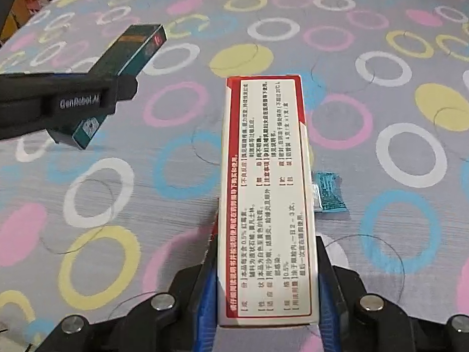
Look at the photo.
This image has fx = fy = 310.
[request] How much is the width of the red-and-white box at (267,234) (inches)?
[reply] 1.2
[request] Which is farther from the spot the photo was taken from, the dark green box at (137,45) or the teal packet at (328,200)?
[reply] teal packet
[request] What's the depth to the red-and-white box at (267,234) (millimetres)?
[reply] 97
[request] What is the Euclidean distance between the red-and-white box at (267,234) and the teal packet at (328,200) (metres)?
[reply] 0.239
